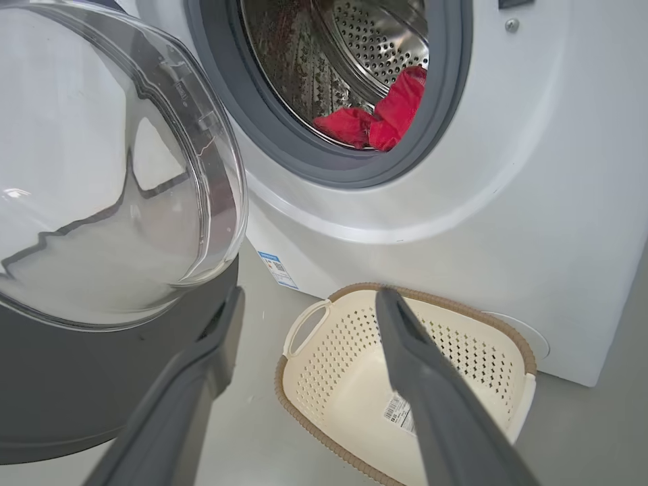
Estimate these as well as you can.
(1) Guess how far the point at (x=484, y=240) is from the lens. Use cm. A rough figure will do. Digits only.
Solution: 36
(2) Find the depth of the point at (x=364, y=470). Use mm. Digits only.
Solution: 348
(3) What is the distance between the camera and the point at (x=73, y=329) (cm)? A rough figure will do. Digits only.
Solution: 25
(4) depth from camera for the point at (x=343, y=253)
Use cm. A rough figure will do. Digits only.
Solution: 54
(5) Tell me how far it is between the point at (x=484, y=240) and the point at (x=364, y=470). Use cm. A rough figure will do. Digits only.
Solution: 28
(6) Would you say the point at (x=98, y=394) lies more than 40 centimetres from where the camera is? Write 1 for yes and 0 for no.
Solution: 0
